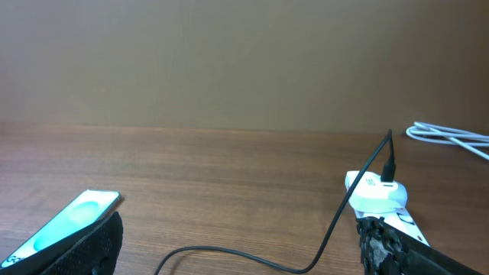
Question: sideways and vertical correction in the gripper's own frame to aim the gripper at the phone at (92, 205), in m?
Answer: left: 0.23; down: 0.18

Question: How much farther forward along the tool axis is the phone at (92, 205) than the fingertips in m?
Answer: 0.23

